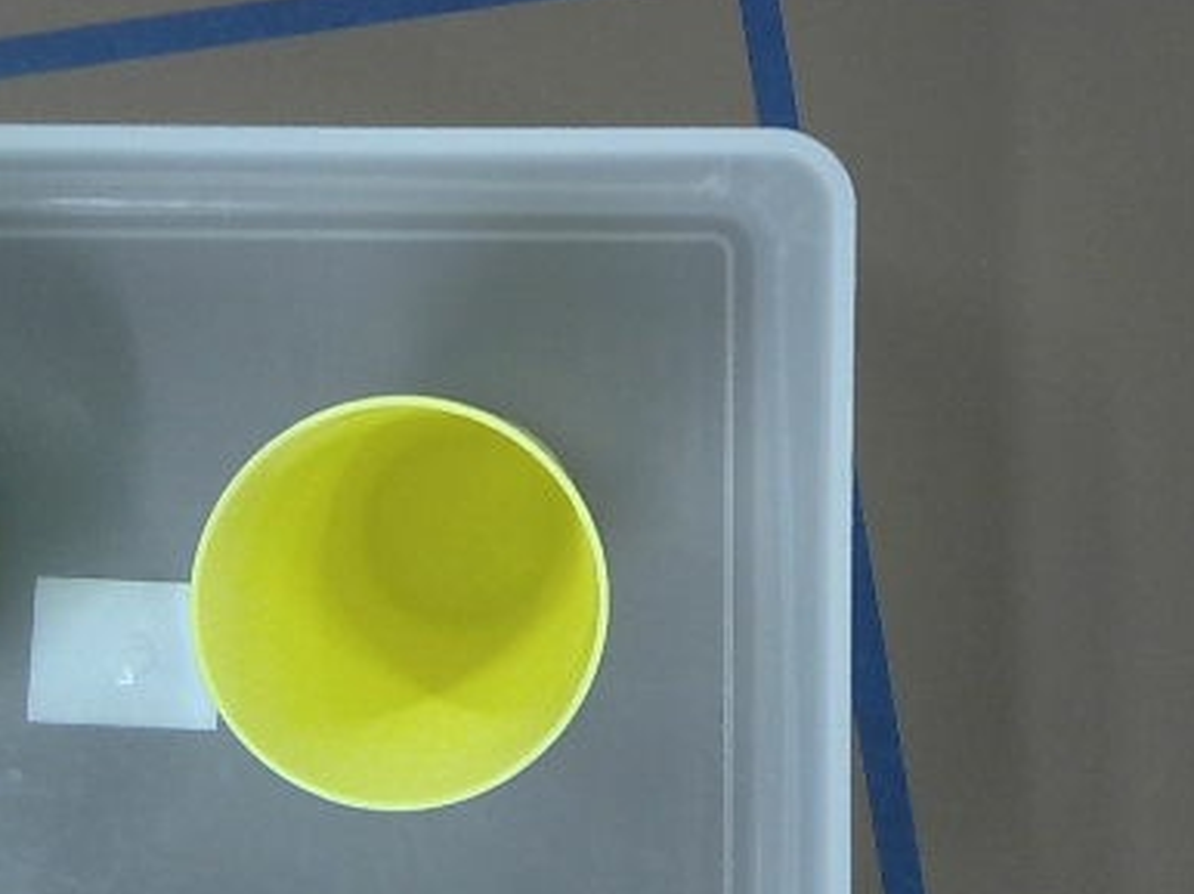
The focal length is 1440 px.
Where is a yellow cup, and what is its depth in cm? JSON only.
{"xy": [400, 592], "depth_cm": 34.1}
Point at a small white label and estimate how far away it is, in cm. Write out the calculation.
Location: (112, 663)
Edge pixels: (121, 726), (127, 584)
Apparent size = √((127 - 121)² + (726 - 584)²) = 142 px
Physical size ≈ 3.4 cm
Depth = focal length × physical size / apparent size = 1440 × 3.4 / 142 = 34.5 cm
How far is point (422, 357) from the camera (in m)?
0.350
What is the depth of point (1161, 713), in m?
0.353
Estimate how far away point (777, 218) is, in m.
0.315
